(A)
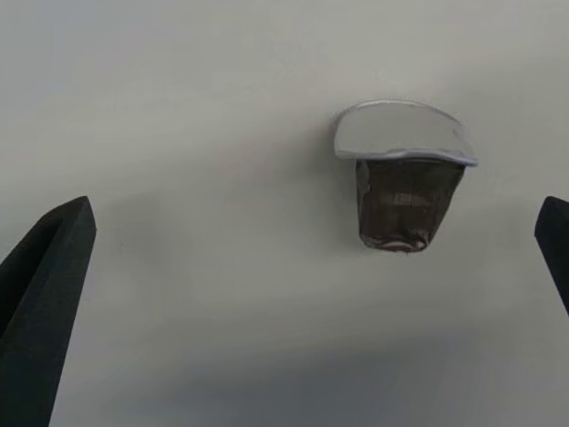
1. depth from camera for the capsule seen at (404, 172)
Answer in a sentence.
Along the camera's viewing axis, the capsule seen at (404, 172) is 119 millimetres out.
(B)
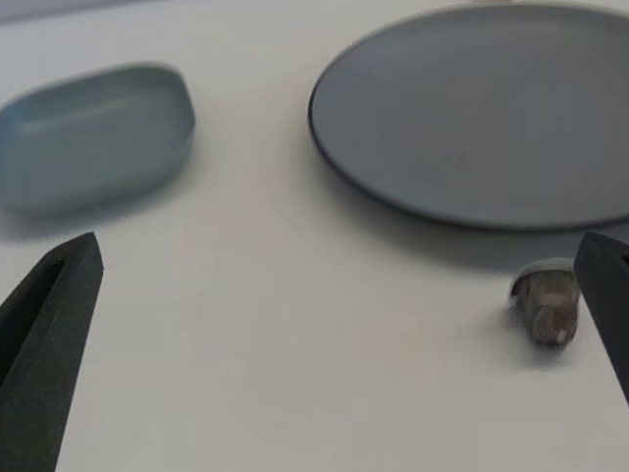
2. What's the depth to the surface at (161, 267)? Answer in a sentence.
The camera sees the surface at (161, 267) at a depth of 319 millimetres.
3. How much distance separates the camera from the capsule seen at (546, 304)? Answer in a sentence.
From the viewpoint of this photo, the capsule seen at (546, 304) is 242 millimetres away.
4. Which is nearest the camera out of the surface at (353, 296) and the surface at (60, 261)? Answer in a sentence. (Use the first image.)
Between the surface at (353, 296) and the surface at (60, 261), the lens is nearest to the surface at (60, 261).
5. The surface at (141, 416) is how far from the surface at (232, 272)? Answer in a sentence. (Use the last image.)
The vector from the surface at (232, 272) to the surface at (141, 416) has a length of 85 millimetres.
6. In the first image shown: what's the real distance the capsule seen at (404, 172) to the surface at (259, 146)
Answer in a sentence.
Measured in 3D, the distance from the capsule seen at (404, 172) to the surface at (259, 146) is 41 millimetres.
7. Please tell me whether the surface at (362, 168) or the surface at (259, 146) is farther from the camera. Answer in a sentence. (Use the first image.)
Of the two, the surface at (362, 168) and the surface at (259, 146), the farther is the surface at (259, 146).
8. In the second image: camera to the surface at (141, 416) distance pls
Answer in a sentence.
Along the camera's viewing axis, the surface at (141, 416) is 254 millimetres out.
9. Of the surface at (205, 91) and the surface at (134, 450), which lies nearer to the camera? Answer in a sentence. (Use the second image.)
Measured from the camera, the closer of the surface at (205, 91) and the surface at (134, 450) is the surface at (134, 450).
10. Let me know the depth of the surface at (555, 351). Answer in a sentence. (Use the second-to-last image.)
The camera is separated from the surface at (555, 351) by 152 millimetres.
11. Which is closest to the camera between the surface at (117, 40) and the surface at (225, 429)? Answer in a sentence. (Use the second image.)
Between the surface at (117, 40) and the surface at (225, 429), the one that comes first in depth is the surface at (225, 429).
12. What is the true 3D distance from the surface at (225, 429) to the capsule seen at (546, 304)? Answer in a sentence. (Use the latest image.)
Between the surface at (225, 429) and the capsule seen at (546, 304), the distance is 133 millimetres.
